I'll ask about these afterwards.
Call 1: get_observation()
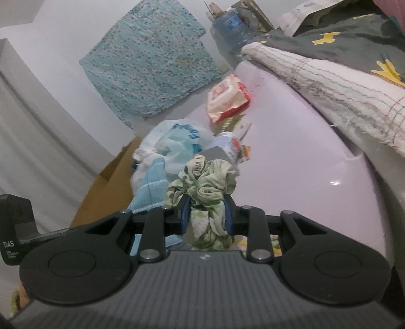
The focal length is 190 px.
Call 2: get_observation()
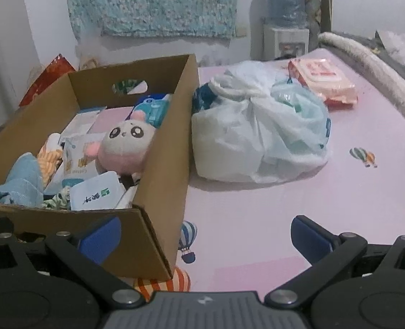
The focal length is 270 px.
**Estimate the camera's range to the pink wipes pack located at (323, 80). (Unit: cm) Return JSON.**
{"result_cm": 50.2}

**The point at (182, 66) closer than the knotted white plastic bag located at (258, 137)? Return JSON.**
{"result": false}

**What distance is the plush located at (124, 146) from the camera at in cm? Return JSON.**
{"result_cm": 35.4}

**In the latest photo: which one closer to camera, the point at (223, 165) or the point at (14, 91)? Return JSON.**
{"result": "point at (223, 165)"}

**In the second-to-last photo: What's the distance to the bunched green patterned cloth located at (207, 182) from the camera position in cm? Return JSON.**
{"result_cm": 12.9}

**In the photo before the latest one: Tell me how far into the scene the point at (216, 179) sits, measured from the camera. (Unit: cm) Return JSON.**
{"result_cm": 12.9}

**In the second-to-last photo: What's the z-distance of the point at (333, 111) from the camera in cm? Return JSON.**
{"result_cm": 22.8}

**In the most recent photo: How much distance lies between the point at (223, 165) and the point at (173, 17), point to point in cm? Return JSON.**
{"result_cm": 173.8}

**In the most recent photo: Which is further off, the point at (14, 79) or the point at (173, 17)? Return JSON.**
{"result": "point at (173, 17)"}

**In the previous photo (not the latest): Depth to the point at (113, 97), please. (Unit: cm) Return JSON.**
{"result_cm": 191.3}

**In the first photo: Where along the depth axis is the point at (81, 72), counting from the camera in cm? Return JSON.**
{"result_cm": 172.3}

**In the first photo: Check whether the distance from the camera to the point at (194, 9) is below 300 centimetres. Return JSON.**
{"result": true}

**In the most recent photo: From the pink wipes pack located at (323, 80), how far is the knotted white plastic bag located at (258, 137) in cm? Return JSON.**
{"result_cm": 27.7}

